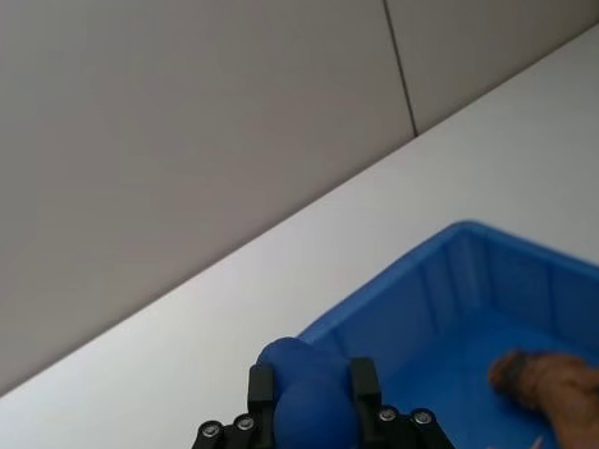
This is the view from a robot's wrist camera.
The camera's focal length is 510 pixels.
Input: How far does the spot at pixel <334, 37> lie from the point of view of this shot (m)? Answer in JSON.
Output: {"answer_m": 0.534}
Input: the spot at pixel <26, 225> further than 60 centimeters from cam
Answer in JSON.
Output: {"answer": false}
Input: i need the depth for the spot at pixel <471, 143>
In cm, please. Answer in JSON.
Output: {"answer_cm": 57.1}
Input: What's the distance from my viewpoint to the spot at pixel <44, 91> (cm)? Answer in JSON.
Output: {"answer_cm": 39.9}
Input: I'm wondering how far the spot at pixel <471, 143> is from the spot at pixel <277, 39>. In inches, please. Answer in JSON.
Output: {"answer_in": 9.7}
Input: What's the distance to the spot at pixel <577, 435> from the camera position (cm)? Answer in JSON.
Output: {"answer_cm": 24.8}
